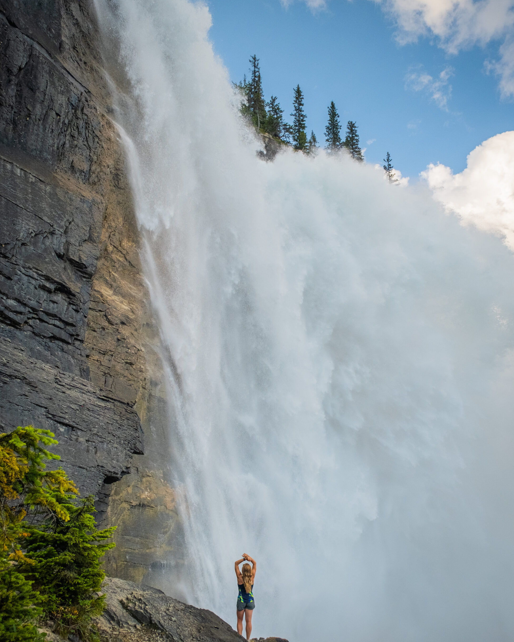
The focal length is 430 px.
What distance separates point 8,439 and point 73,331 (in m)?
6.88

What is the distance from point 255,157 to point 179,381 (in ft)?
40.1

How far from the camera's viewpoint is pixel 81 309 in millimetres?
10345

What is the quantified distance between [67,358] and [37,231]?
2996 mm

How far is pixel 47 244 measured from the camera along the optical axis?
392 inches

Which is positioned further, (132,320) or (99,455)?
(132,320)

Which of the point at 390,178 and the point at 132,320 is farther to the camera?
the point at 390,178

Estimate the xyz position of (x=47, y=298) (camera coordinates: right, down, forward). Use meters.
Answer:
(-4.71, -0.51, 9.57)

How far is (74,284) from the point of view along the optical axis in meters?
10.3

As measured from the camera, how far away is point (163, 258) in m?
16.1

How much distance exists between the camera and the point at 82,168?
11.9m

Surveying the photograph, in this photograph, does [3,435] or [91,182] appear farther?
[91,182]

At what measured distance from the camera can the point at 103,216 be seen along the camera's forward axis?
12.2 m

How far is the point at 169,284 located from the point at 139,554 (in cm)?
897

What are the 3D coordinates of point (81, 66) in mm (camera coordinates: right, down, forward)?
(-5541, -8042, 13495)

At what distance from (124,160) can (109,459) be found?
33.6 feet

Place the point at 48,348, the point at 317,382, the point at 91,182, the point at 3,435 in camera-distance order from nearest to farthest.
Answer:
the point at 3,435 < the point at 48,348 < the point at 91,182 < the point at 317,382

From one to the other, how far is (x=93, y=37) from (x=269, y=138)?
60.8 feet

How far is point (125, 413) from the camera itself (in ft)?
32.1

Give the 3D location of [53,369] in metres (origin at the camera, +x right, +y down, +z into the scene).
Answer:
(-4.19, 1.00, 8.73)

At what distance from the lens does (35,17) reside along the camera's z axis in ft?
37.4

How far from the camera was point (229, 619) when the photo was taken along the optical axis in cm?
1237

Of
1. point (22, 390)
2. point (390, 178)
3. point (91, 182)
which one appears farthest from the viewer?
point (390, 178)
